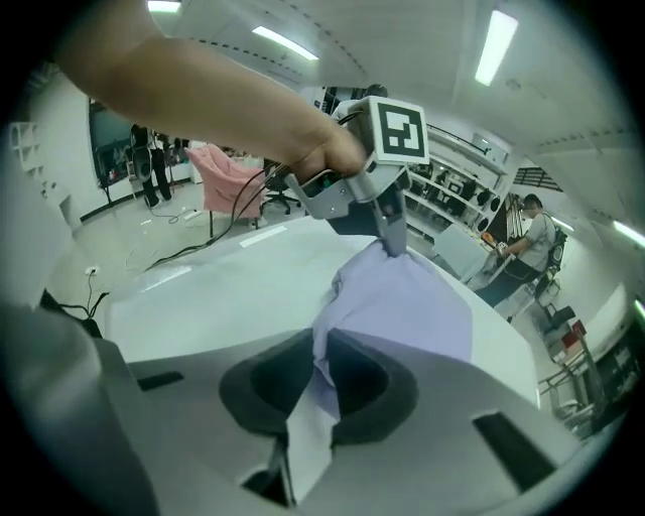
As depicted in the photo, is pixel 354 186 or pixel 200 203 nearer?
pixel 354 186

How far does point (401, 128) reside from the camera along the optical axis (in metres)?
0.107

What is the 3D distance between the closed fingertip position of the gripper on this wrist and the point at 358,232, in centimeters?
15.2

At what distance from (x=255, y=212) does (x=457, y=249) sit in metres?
2.458

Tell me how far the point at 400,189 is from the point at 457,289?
12.91 inches

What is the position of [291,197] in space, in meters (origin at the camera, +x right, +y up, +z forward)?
(-0.467, 0.940, 2.325)

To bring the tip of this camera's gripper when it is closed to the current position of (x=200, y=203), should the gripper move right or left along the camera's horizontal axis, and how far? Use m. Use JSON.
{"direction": "left", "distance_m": 1.763}

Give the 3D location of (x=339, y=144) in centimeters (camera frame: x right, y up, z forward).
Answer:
(1.8, 11.2, 13.3)

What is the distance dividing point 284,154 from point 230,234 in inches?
63.70

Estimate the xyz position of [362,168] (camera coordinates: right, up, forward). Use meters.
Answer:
(0.041, 0.086, 0.136)

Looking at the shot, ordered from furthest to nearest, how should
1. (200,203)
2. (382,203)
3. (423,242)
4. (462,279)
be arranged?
(423,242) → (200,203) → (462,279) → (382,203)

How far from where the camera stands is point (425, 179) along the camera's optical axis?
2244 millimetres

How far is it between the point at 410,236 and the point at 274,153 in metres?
2.961

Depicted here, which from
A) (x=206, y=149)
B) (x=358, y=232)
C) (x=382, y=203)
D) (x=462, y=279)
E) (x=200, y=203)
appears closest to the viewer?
(x=382, y=203)

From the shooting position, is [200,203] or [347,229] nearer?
[347,229]

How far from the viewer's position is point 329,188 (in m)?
0.154

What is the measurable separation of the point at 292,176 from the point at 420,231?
334.1 centimetres

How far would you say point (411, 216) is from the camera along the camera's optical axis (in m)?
2.950

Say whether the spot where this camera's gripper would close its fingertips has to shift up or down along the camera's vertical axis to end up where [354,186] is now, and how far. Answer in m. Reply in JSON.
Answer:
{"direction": "up", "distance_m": 0.123}

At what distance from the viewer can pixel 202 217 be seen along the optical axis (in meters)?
1.572

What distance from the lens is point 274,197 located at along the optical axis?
2.139 m

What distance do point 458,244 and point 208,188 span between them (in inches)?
111.75

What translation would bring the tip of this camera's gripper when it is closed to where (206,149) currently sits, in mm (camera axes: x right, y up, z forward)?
(-1124, 1099, 994)

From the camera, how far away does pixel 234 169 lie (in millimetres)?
1401

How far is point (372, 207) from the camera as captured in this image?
0.178 meters

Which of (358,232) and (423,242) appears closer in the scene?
(358,232)

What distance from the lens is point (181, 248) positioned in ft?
3.748
